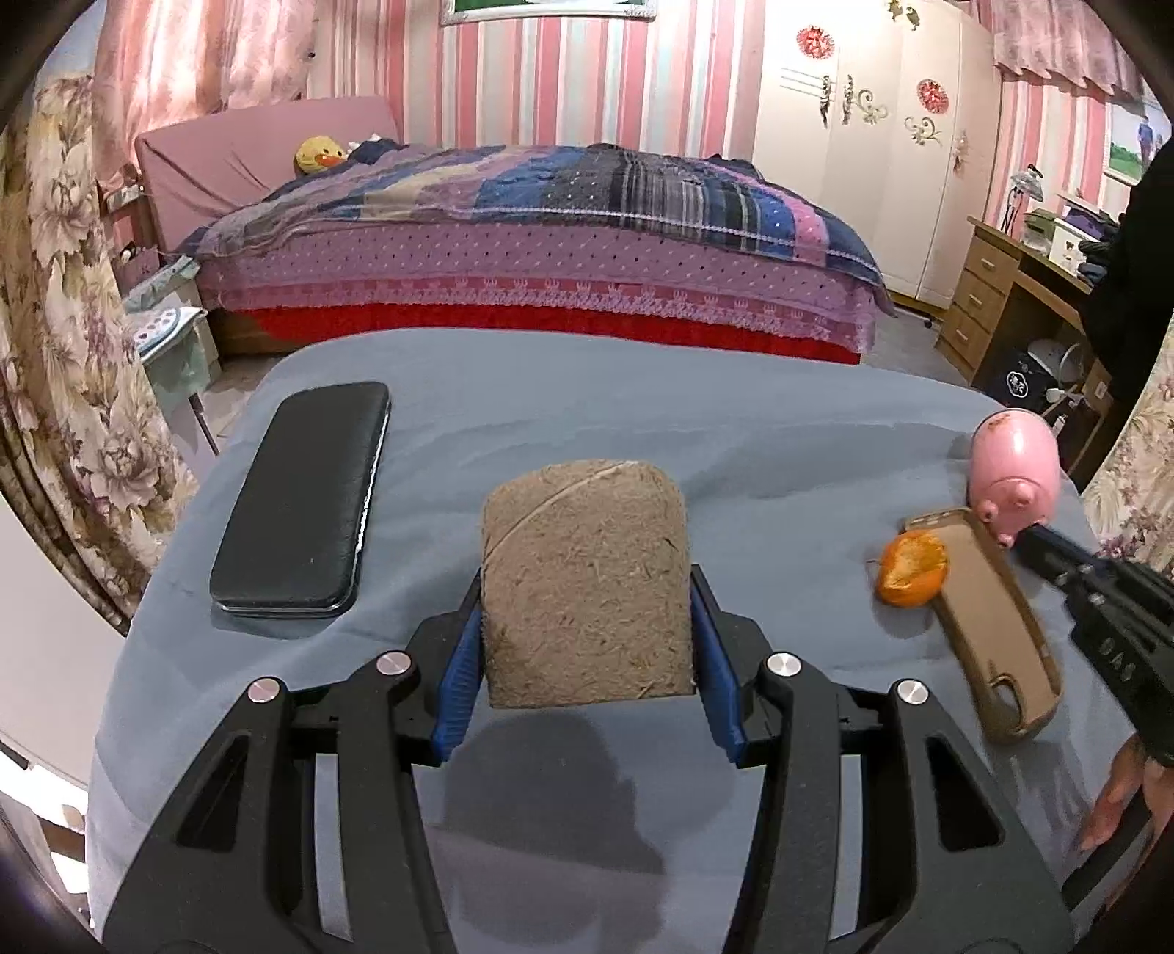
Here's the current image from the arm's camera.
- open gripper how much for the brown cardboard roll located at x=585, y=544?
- 4.7 cm
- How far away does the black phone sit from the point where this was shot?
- 17.0 cm
